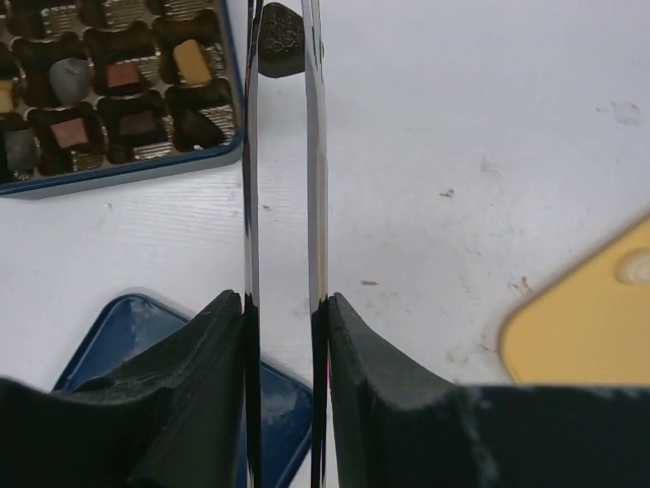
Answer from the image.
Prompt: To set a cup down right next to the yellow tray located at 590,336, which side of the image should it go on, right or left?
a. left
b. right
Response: b. right

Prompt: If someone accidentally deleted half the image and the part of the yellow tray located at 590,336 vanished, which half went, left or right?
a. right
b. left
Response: a. right

